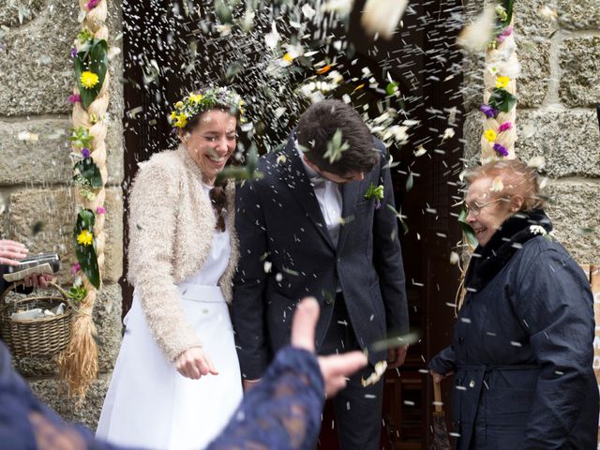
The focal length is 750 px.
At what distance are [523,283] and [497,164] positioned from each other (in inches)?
19.2

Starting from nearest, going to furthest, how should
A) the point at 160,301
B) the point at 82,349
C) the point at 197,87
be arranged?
the point at 160,301
the point at 82,349
the point at 197,87

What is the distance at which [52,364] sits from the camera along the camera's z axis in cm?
373

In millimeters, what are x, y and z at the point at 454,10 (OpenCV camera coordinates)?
(840, -1167, 4086)

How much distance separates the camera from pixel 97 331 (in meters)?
3.73

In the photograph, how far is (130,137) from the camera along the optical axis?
4223mm

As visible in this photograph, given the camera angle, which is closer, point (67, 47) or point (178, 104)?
point (178, 104)

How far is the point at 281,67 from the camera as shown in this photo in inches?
177

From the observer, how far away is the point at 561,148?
11.8ft

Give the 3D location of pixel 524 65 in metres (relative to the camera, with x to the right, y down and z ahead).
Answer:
(1.08, -0.77, 3.61)

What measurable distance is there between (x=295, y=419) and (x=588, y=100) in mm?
3099

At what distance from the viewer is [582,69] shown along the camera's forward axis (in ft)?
11.8

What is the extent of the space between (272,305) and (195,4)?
2487 mm

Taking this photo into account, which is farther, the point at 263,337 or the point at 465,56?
the point at 465,56

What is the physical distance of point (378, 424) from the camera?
125 inches

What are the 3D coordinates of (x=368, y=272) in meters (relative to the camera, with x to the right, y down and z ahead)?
(0.29, 0.20, 3.12)

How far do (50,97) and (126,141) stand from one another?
0.54 m

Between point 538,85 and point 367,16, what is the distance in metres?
0.94

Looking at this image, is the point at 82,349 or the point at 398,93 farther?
the point at 398,93

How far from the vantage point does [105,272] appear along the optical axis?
3.74 meters

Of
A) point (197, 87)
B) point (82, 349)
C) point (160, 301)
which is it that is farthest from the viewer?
point (197, 87)

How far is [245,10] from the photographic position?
428 cm

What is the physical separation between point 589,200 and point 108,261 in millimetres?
2369
